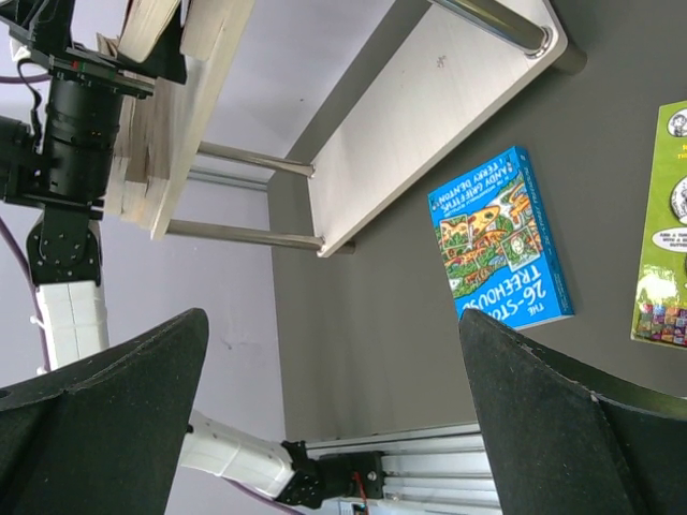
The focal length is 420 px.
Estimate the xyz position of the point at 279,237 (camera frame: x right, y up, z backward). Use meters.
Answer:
(-0.108, 0.040, -0.712)

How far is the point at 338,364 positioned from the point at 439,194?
400 mm

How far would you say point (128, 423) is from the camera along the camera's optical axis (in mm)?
92

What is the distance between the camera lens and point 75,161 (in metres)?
0.38

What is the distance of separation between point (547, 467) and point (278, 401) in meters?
1.02

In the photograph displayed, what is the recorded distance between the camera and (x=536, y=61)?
41.3cm

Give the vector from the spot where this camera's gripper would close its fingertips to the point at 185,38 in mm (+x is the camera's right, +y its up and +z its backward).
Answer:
(-128, 206, -198)

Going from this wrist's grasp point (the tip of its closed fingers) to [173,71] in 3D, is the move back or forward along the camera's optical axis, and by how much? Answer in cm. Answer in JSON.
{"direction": "forward", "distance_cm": 22.9}

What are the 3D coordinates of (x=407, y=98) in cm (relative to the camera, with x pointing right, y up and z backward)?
(8.9, 22.8, -58.6)

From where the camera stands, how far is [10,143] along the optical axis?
1.155ft

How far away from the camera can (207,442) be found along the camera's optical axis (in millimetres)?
546

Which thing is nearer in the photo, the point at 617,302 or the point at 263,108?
the point at 617,302

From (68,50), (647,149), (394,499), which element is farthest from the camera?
(394,499)

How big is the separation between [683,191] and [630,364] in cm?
15.5

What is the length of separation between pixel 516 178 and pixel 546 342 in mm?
182

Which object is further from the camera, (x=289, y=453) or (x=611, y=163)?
(x=289, y=453)

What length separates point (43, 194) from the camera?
383 mm

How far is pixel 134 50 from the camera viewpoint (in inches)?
13.86

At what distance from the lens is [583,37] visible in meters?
0.44

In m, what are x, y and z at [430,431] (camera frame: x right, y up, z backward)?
(0.121, -0.236, -0.578)

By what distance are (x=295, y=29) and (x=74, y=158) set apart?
558 mm

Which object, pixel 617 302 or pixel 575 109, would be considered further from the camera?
pixel 575 109

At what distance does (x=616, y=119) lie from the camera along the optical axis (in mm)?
401

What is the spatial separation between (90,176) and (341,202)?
1.313 ft

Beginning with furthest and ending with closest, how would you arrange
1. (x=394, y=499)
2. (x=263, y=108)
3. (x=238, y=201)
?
1. (x=238, y=201)
2. (x=263, y=108)
3. (x=394, y=499)

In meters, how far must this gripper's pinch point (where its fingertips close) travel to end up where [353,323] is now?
0.63

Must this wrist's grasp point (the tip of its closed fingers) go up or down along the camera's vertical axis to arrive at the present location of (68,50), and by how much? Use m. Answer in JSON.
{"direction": "up", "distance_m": 0.183}
